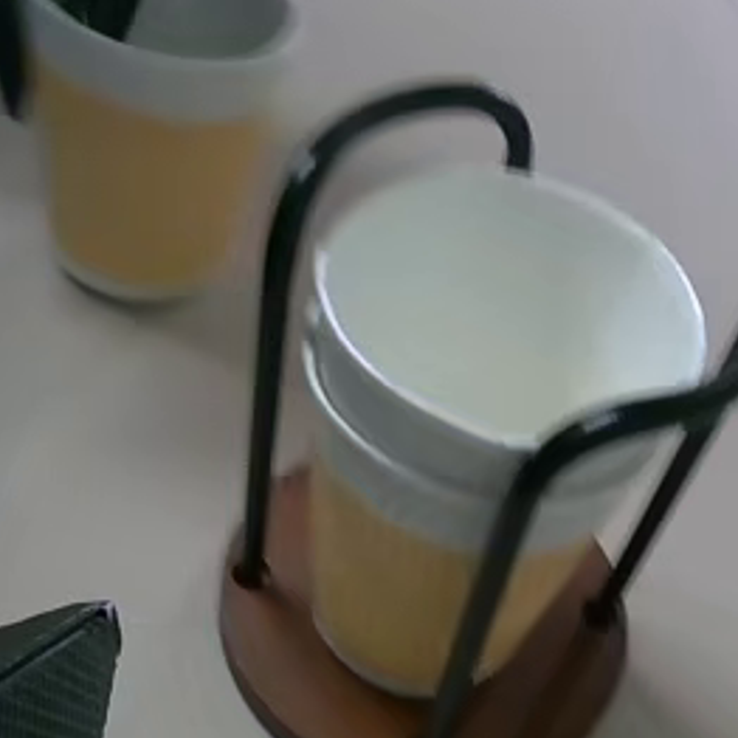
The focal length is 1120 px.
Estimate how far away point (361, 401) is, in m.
0.192
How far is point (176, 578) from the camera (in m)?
0.287
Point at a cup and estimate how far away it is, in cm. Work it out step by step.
Location: (153, 119)
Opposite edges: (37, 127), (274, 89)
Apparent size = sqrt((274 - 37)**2 + (127 - 89)**2) = 240 px
Real size ~ 6.2 cm
Distance from the camera = focal length * real size / apparent size = 1120 * 6.2 / 240 = 28.9 cm
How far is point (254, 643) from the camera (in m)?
0.273
